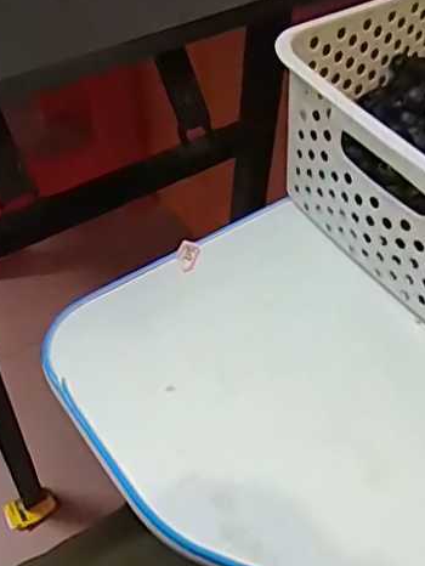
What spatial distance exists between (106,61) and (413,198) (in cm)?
19.4

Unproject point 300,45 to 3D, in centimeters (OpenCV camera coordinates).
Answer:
(5.2, -13.9, 39.4)

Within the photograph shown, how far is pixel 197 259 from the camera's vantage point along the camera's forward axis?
16.80 inches

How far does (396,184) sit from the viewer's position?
371 mm

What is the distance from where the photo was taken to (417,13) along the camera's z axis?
438 millimetres

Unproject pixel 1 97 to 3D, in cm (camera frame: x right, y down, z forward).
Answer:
(-11.3, -10.0, 37.5)

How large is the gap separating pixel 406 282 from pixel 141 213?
512 millimetres

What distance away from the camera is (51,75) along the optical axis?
383 millimetres

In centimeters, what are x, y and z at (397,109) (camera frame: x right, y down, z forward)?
(11.9, -11.2, 43.1)

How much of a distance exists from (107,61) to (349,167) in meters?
0.153

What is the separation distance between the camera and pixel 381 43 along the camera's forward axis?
0.435 meters

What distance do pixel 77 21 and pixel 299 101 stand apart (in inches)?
13.40

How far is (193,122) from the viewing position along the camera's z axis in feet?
2.240

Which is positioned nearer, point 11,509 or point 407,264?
point 407,264

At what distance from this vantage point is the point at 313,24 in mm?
392

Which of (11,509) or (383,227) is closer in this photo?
(383,227)

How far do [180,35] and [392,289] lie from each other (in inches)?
7.95

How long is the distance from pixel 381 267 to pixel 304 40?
140 mm

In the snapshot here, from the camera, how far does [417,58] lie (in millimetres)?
461

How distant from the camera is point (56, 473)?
989 millimetres
